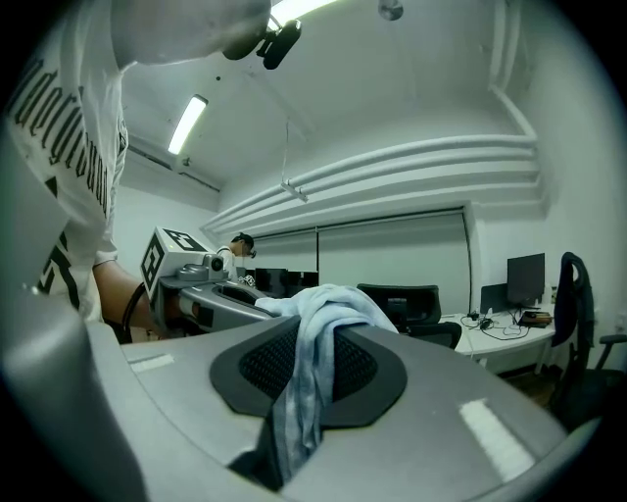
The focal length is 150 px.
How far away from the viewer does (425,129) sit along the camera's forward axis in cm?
115.0

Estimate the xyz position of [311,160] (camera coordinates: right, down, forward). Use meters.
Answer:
(-0.049, -1.203, 1.877)

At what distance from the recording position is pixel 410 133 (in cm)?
123.8

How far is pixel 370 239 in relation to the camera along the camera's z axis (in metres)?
1.648

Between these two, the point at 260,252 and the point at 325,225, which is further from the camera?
the point at 260,252

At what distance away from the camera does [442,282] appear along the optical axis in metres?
1.198

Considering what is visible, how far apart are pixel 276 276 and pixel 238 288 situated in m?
1.617

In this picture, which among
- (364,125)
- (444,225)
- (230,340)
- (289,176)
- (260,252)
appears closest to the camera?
(230,340)

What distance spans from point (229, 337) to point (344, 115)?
248.1cm

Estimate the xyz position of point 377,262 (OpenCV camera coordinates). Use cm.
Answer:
(70.5, 16.9, 157.5)

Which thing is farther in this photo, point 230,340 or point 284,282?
point 284,282

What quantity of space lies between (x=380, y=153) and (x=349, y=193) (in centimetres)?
61.7

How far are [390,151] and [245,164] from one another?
9.111ft

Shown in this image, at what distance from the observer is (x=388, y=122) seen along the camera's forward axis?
4.470ft

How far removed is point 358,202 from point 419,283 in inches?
43.47

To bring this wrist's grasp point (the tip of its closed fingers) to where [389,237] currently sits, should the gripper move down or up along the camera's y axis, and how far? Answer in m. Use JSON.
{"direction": "up", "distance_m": 0.158}

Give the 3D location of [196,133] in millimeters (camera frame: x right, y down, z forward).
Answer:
(-2005, -1924, 1731)

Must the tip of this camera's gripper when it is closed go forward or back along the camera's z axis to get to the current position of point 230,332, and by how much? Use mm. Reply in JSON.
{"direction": "back", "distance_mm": 39}

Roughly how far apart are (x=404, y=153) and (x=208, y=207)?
3900 mm

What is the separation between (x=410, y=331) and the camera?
1.325 feet

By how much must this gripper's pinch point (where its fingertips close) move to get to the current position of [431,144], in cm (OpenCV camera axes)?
(81.5, -76.2, 63.3)

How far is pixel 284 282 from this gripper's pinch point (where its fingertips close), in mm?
1635

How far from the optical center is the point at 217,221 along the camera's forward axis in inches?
90.05

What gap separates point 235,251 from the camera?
1.335 m

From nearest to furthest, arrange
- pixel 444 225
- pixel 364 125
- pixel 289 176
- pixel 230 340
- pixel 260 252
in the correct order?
pixel 230 340
pixel 444 225
pixel 364 125
pixel 289 176
pixel 260 252

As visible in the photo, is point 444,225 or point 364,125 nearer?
point 444,225

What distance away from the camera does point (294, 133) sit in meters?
1.938
